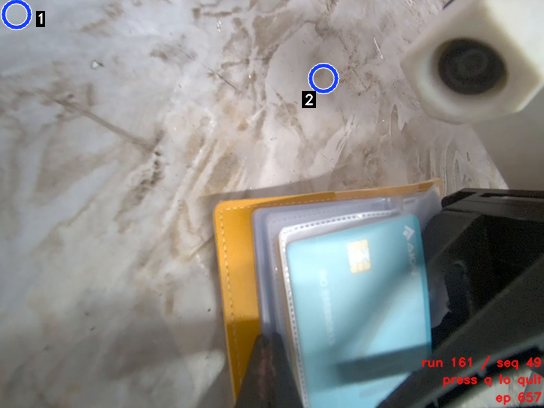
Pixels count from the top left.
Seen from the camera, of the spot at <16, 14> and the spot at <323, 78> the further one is the spot at <323, 78>.
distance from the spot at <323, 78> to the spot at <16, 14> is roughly 14.4 cm
